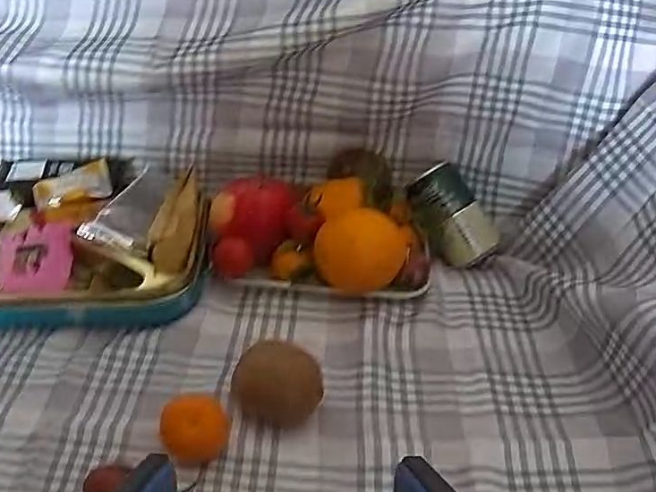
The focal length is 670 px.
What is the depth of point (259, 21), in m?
0.55
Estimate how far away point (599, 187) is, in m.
0.50
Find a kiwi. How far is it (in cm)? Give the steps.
Position in the image: (276, 383)
Edges: (236, 369), (322, 398)
Apparent size = sqrt((322 - 236)^2 + (398 - 369)^2) = 91 px
Actual size ≈ 5.9 cm
Distance = focal length * actual size / apparent size = 670 * 5.9 / 91 = 43.4 cm
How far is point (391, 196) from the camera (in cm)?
59.1
